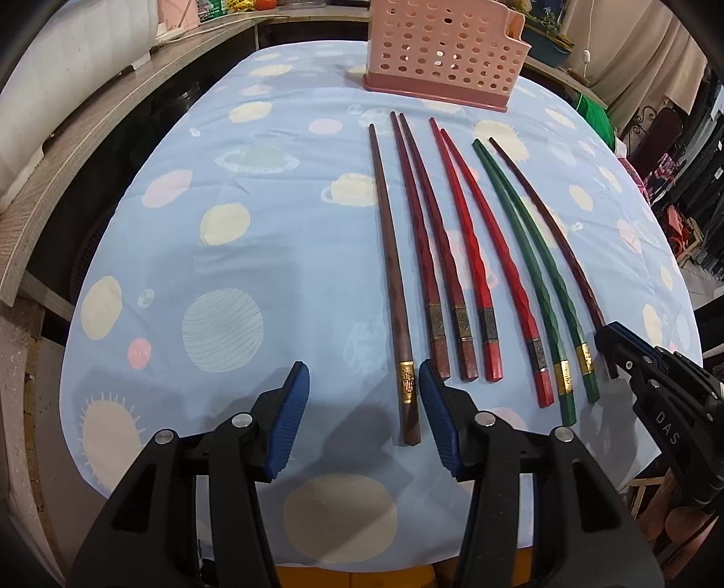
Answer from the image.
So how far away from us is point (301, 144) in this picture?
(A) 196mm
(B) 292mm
A
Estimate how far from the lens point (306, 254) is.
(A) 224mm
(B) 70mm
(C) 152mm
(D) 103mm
C
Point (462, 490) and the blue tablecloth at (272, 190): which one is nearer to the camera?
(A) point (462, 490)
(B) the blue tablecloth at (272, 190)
A
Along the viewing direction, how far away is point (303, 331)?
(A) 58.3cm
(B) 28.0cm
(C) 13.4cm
C
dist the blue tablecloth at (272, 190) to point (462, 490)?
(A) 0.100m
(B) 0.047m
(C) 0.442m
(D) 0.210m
D
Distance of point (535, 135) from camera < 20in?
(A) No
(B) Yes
B
